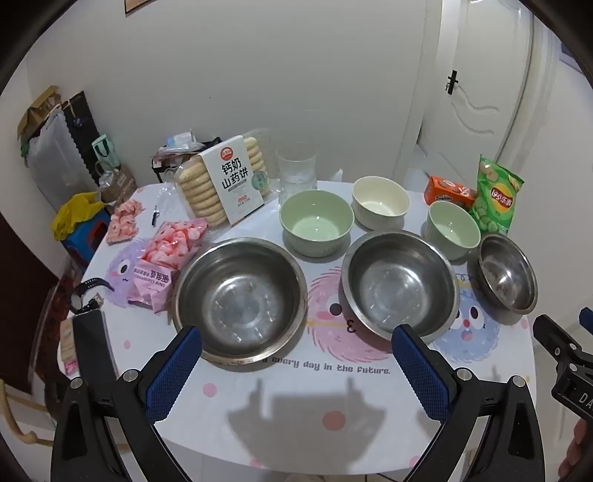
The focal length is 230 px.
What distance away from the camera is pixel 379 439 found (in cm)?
21.7

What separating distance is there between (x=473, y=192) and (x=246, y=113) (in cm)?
95.2

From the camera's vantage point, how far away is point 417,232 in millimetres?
415

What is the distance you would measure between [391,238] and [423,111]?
2.831 feet

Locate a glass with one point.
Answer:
[296, 167]

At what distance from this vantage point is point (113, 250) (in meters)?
0.404

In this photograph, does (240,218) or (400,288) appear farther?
(240,218)

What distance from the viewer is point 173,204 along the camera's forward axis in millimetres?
476

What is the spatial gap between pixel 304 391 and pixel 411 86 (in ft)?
3.619

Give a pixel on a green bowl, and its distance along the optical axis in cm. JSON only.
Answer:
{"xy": [317, 222], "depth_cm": 42.2}

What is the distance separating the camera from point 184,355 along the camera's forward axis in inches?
3.38

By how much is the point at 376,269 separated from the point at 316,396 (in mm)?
219

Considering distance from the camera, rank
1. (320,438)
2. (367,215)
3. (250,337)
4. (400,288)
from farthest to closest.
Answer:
(367,215), (400,288), (250,337), (320,438)

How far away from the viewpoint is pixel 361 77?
0.687 m

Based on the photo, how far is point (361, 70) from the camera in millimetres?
660

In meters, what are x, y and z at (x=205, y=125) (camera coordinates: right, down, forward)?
(-0.457, -0.665, 0.917)

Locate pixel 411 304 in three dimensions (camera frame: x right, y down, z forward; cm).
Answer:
(18.2, 7.1, 32.9)

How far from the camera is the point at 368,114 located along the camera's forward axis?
2.721 feet

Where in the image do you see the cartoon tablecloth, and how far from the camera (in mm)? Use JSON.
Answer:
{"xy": [333, 389], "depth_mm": 264}

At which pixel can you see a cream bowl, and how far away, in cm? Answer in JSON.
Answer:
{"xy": [379, 202], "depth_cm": 45.1}

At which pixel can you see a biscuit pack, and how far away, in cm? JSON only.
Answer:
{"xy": [222, 182], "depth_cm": 36.8}

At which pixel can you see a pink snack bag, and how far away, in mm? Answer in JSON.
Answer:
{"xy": [166, 259], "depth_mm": 301}

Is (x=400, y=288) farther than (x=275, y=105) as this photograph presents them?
No
